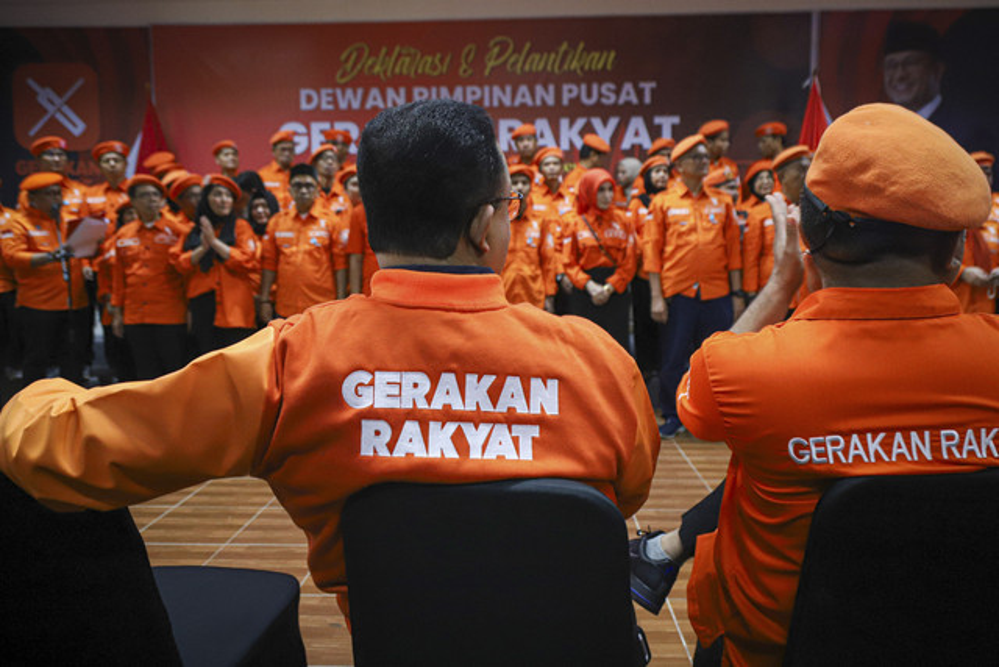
the orange jacket at 692,241 width estimate ... 0.49 m
lens-to-orange jacket at 692,241 distance ... 4.85 m
